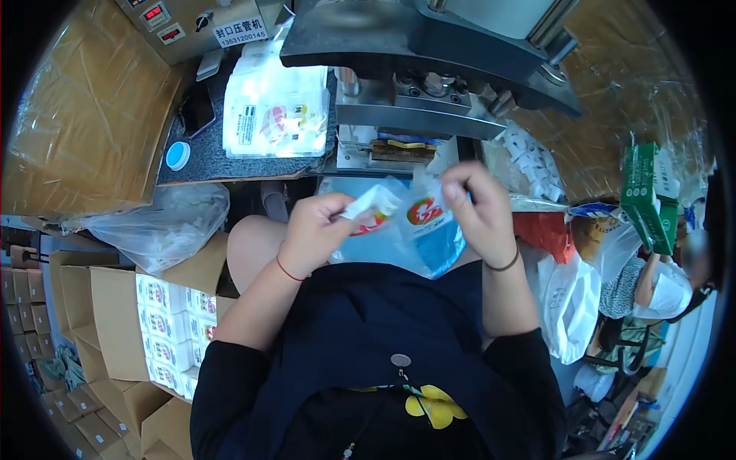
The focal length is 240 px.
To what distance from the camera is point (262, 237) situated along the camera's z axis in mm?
460

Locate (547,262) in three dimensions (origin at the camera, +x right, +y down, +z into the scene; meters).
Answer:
(0.718, 0.125, 0.703)

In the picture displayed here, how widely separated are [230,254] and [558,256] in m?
0.908

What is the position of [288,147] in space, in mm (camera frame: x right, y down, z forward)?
(-129, -146, 386)

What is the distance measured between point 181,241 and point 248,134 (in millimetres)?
435

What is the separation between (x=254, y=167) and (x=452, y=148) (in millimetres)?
362

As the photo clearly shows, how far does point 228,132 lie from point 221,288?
0.518 m

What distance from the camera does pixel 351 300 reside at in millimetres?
371

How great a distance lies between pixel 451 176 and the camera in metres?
0.224

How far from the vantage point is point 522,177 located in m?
0.391

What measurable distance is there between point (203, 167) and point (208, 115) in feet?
0.521

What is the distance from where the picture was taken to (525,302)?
0.275 metres

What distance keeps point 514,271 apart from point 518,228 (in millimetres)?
649

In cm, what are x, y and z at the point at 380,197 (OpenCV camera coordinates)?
(2.3, -3.9, 28.1)

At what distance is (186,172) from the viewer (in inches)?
14.78

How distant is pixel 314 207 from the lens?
28.2 centimetres

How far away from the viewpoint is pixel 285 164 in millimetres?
383

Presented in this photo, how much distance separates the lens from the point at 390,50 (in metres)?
0.116
